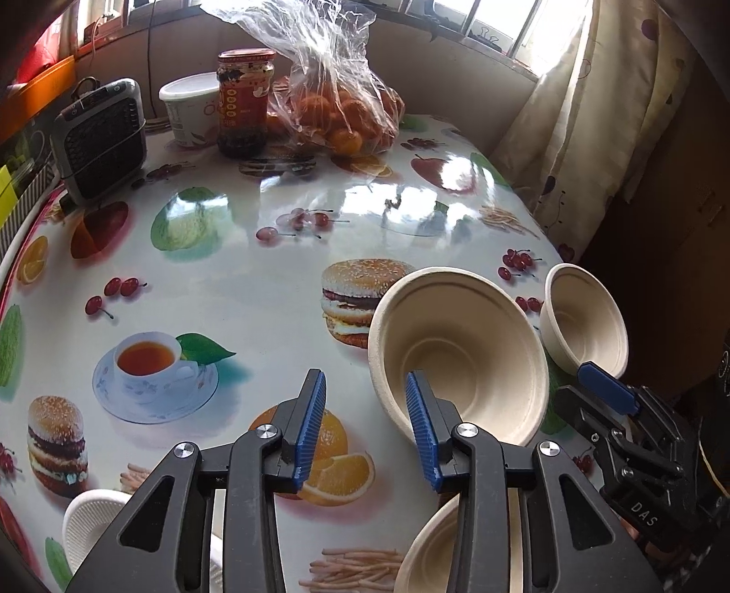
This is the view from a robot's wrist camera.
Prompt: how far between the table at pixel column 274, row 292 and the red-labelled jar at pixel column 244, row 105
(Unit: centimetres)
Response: About 21.8 centimeters.

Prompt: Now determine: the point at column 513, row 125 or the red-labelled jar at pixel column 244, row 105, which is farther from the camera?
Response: The point at column 513, row 125.

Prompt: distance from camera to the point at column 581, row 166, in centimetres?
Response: About 35.2 centimeters.

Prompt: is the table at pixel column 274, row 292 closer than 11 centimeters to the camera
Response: No.

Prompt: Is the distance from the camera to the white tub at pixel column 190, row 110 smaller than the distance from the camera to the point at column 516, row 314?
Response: No.

